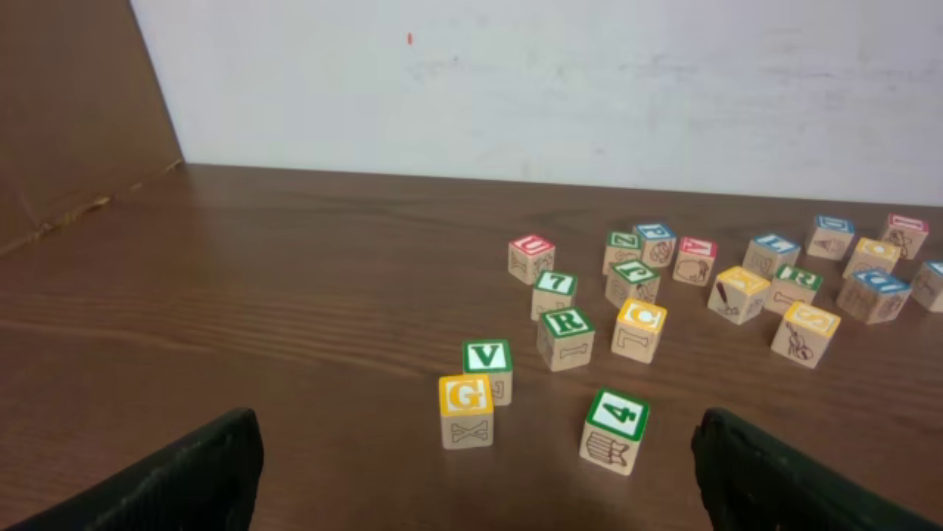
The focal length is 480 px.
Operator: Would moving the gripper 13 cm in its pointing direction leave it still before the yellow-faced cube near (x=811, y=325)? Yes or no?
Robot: yes
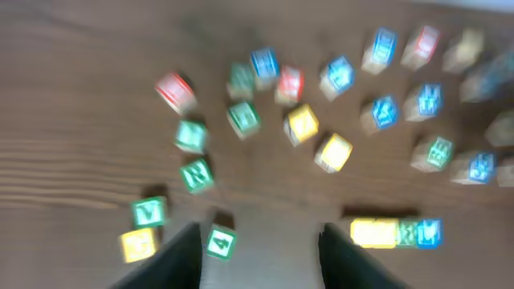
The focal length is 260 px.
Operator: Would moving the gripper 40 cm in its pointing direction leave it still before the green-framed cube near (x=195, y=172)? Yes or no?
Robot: no
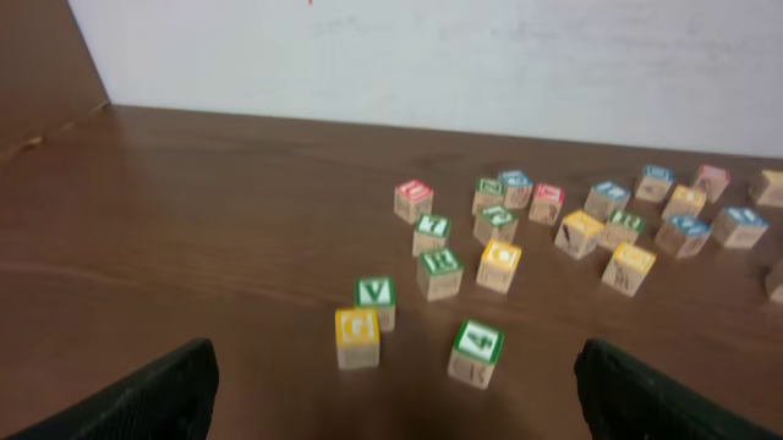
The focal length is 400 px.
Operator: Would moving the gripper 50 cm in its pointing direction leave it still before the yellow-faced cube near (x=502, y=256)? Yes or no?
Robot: no
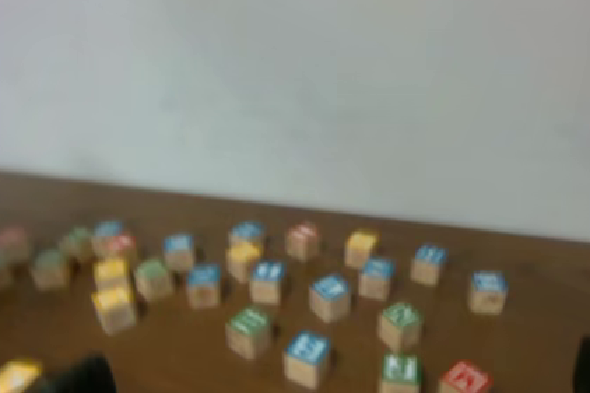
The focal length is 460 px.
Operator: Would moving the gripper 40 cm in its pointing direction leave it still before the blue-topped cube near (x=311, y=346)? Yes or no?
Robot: no
